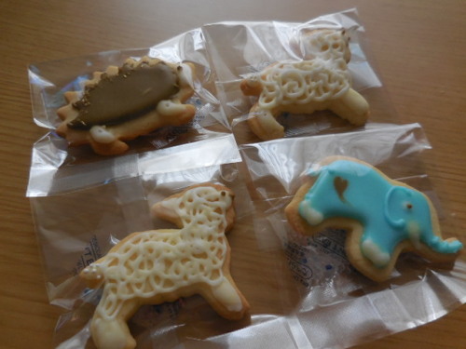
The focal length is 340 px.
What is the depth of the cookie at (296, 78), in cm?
19.9
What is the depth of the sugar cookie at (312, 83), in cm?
19.9
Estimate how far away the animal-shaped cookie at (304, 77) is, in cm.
19.9
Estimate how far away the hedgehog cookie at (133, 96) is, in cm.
18.7
